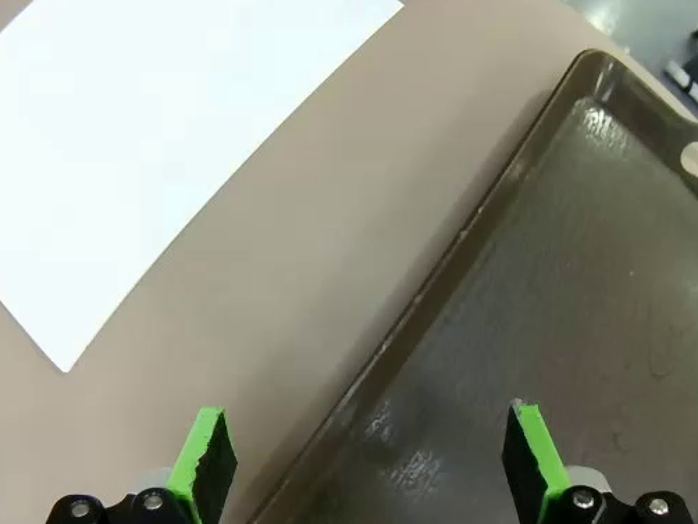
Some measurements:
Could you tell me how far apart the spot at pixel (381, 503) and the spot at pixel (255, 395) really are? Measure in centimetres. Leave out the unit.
6.9
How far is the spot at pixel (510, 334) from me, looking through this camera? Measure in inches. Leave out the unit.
8.5
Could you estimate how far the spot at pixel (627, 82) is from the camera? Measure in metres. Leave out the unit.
0.248
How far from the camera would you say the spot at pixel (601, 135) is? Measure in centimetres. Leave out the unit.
25.1
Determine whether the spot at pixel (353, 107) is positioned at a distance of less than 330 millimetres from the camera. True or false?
true
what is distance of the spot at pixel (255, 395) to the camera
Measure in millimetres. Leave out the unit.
192
